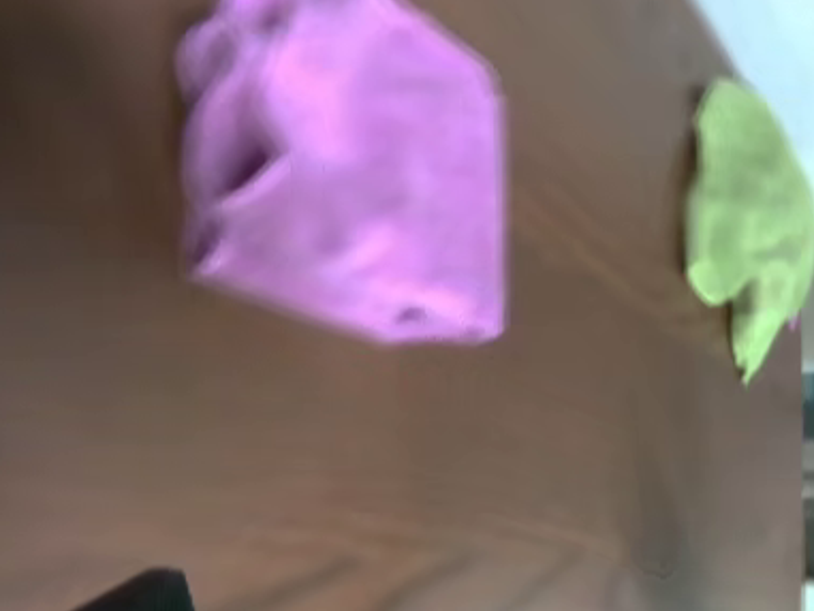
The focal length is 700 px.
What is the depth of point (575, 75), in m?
0.477
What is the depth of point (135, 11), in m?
0.228
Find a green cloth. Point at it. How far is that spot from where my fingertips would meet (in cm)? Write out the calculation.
Where the fingertips would meet: pixel (492, 597), depth ≈ 9.5 cm
Green cloth: pixel (753, 208), depth ≈ 65.3 cm
Forward = object depth - fingertip depth = 65.3 - 9.5 = 55.8 cm
Right of the fingertips ≈ 24.1 cm
Down from the fingertips ≈ -17.0 cm
Total distance = √(forward² + right² + down²) = √(55.8² + 24.1² + (-17.0)²) = 63.1 cm
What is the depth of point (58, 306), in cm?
20.6
